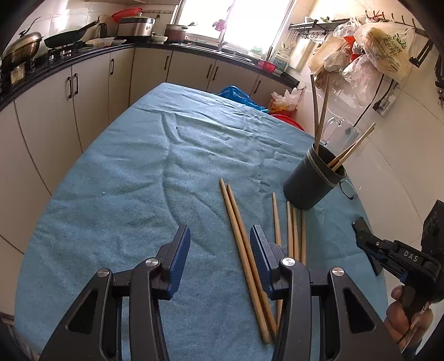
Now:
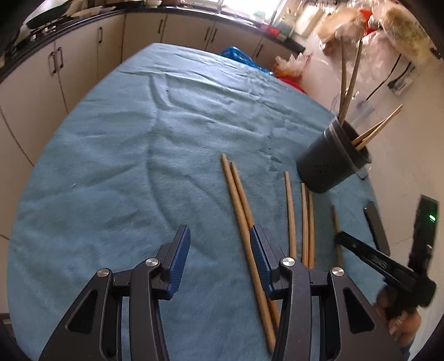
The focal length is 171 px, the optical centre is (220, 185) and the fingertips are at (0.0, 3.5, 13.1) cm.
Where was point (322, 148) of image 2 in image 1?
[302, 172]
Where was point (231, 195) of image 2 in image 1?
[227, 208]
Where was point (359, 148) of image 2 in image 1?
[334, 169]
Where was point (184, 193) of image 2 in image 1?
[191, 205]
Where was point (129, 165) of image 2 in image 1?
[149, 183]
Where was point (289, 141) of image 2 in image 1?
[277, 169]
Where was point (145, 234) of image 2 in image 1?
[160, 232]
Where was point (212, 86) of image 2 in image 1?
[212, 124]
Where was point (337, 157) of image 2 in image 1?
[316, 178]
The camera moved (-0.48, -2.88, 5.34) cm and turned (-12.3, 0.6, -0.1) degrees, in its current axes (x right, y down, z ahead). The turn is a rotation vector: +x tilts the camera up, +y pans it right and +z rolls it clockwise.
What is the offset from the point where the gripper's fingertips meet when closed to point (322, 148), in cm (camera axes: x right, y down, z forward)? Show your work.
Same point in image 1: (302, 172)
Lens distortion: too large to triangulate
Estimated depth ≈ 20.0 cm
Right of the camera ≈ 13.9 cm
Down from the camera ≈ -4.9 cm
From the fingertips = (right, down, depth) - fingertips = (13.9, -4.9, 20.0) - (0.0, 3.5, 13.1) = (13.9, -8.4, 6.9) cm
If I closed now, would that point be between the fingertips? no
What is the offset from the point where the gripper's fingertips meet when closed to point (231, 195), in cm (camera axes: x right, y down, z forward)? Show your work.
Same point in image 1: (227, 208)
Lens distortion: small
Without the rotation = (227, 208) rotated by (12.3, -0.6, 0.1) degrees = (225, 171)
Shift in y = 171 - 195 = -24 px
Pixels from centre = 171 - 185 = -14 px
Depth = (focal length * move down - pixels from centre * move ahead) / shift = (171 * (-2.88) - (-14) * 5.34) / (-24) = (-492.48 - (-74.76)) / (-24) = -417.72 / (-24) = 17.4 cm
Right of the camera = (x - centre x) * depth / focal length = (231 - 220) * 17.4 / 171 = 1.1 cm
Down from the camera = (y - centre y) * depth / focal length = (195 - 185) * 17.4 / 171 = 1.0 cm
From the fingertips = (right, down, depth) - fingertips = (1.1, 1.0, 17.4) - (0.0, 3.5, 13.1) = (1.1, -2.5, 4.3) cm
If I closed now, would that point be between the fingertips? no
